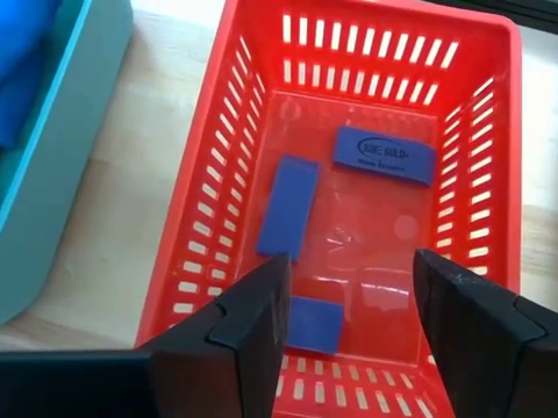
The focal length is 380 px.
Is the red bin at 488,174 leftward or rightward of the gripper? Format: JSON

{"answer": "right"}

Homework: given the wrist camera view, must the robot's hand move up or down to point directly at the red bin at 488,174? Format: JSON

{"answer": "up"}

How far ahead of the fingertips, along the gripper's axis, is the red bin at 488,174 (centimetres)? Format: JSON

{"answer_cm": 4.7}

